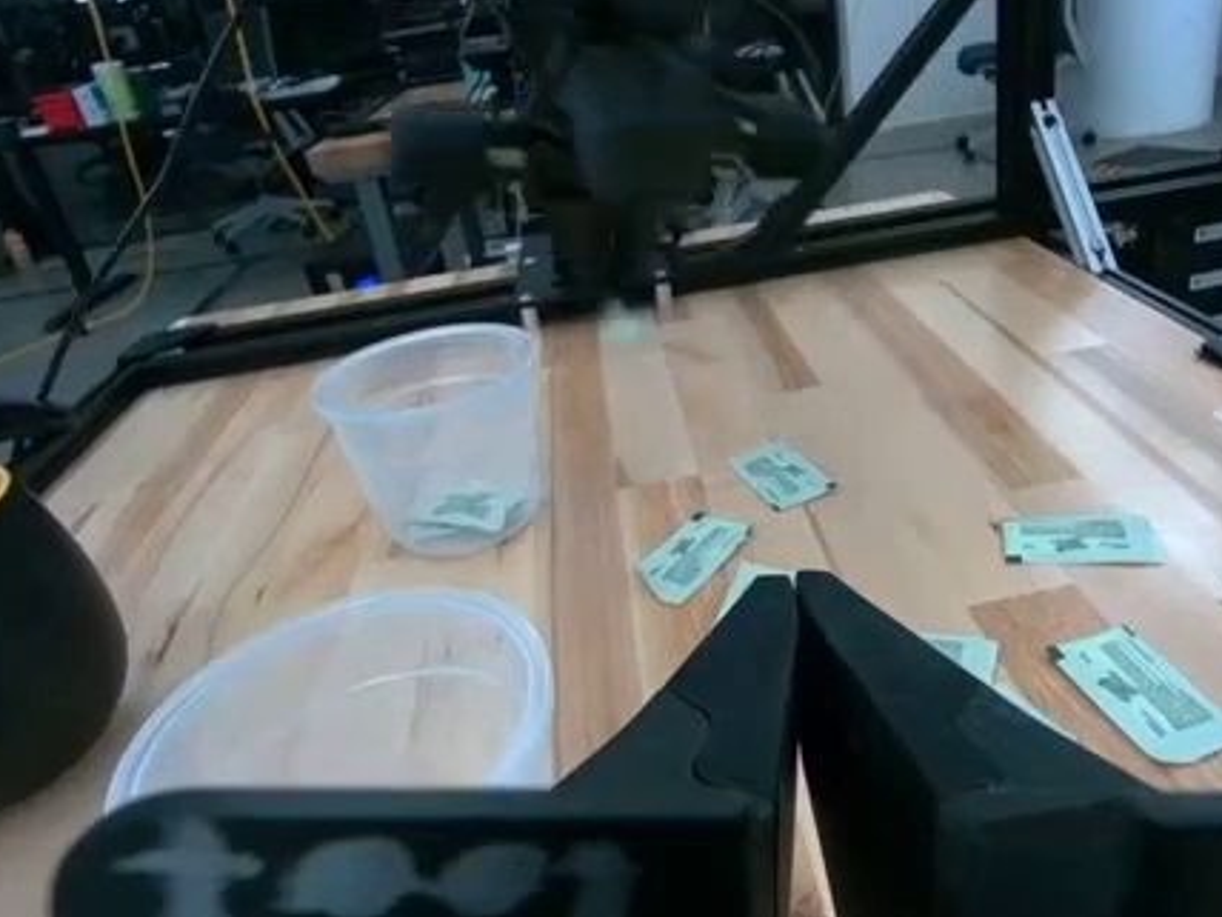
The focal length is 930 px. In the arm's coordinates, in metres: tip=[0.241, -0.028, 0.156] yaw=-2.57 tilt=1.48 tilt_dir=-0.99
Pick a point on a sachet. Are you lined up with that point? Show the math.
Sachet: pixel (466, 512)
Going straight down, the gripper lands: below the picture
Offset right in the picture ≈ -0.147 m
Offset up in the picture ≈ 0.294 m
Picture right, in the arm's axes = (cos(yaw), sin(yaw)) = (cos(-2.57), sin(-2.57)) = (-0.841, -0.541)
Picture up, in the arm's axes = (-sin(yaw), cos(yaw)) = (0.541, -0.841)
Move = offset right × picture right + offset up × picture up = -0.147 × (-0.841, -0.541) + 0.294 × (0.541, -0.841) = (0.283, -0.168) m
Target = tip + move = (0.241, -0.028) + (0.283, -0.168) = (0.524, -0.196) m
Length of the move = √(0.283² + (-0.168)²) = 0.329 m
Lined up (within 0.02 m)? 0.329 ≥ 0.02, so no
